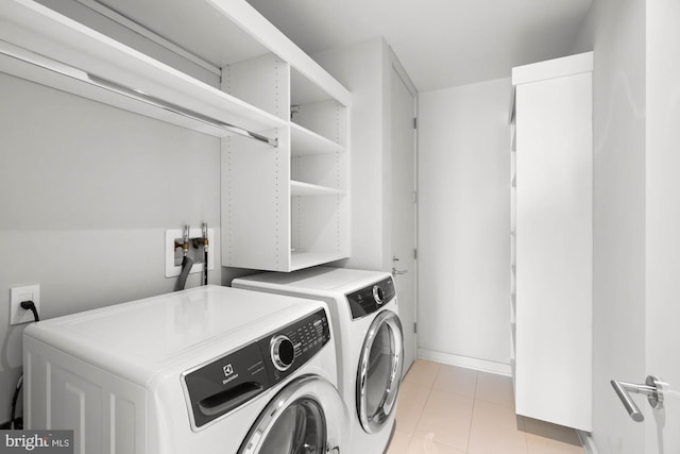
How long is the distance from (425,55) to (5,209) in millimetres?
2481

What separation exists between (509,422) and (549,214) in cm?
138

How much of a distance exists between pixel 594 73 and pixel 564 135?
1.04 feet

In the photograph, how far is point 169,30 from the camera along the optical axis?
134cm

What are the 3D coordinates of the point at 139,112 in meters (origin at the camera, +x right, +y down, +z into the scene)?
(-0.84, -0.48, 1.30)

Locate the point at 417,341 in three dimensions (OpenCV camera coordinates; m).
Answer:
(0.74, 1.10, 2.97)

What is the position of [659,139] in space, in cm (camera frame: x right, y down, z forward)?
(100, -27, 97)

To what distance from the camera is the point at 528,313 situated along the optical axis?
1.78m

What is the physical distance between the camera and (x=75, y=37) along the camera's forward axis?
86 centimetres

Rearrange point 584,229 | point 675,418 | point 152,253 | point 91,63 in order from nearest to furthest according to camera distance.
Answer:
point 675,418
point 91,63
point 152,253
point 584,229

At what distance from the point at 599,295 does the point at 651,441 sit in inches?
30.9

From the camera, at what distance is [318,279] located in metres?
1.67

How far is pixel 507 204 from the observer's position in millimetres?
2672

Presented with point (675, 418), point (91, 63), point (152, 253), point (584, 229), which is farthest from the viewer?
point (584, 229)

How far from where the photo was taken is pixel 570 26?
1943mm

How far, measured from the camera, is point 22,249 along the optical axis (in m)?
0.99

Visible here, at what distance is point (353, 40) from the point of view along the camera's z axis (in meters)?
2.09

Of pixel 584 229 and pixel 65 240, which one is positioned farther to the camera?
pixel 584 229

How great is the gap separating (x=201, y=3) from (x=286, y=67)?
441 mm

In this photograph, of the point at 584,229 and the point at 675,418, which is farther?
the point at 584,229

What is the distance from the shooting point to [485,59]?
7.72ft

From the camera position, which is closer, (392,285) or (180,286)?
(180,286)

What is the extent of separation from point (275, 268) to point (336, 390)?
662mm
